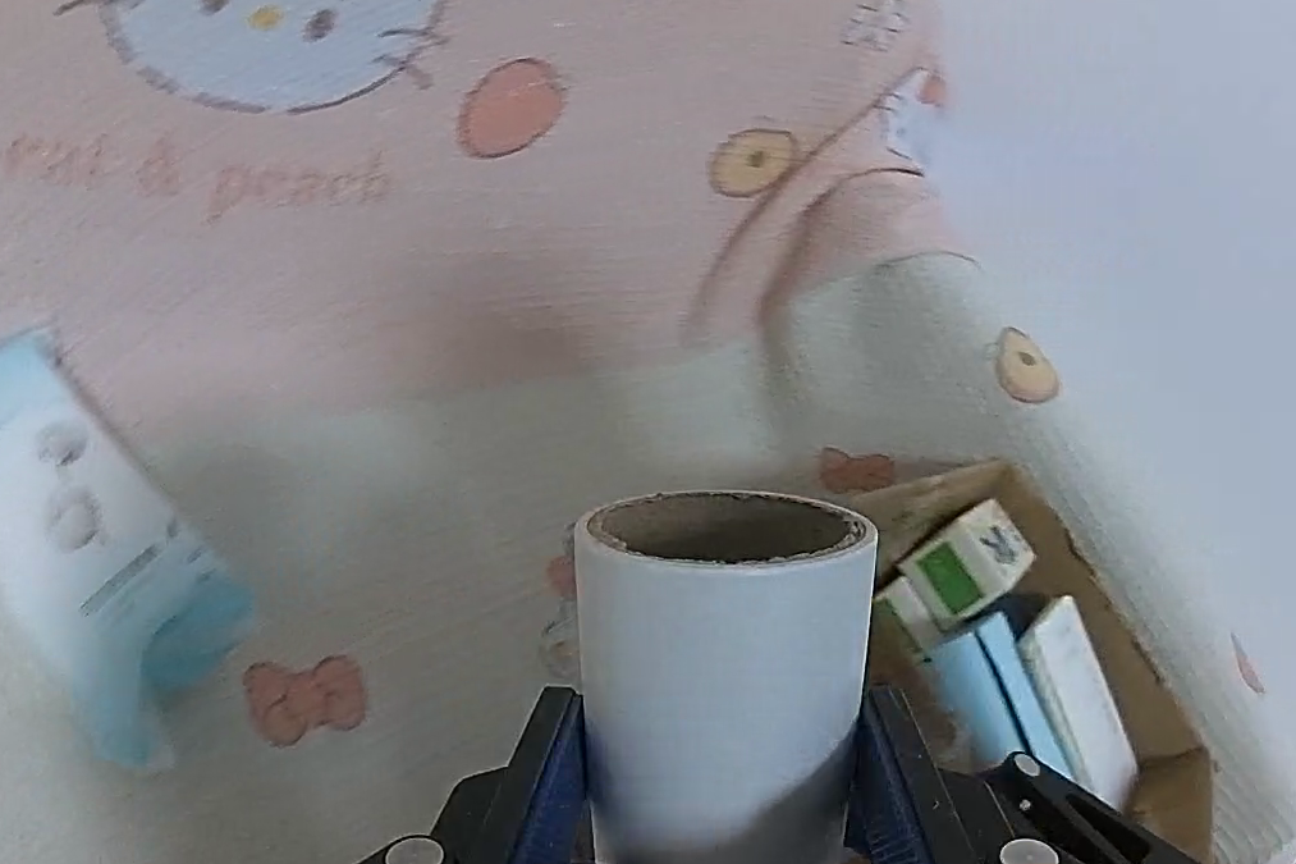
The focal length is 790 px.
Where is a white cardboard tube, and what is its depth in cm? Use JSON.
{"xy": [723, 611], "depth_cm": 9.5}
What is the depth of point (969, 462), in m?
0.516
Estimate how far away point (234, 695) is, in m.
0.252
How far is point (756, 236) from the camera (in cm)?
57.4
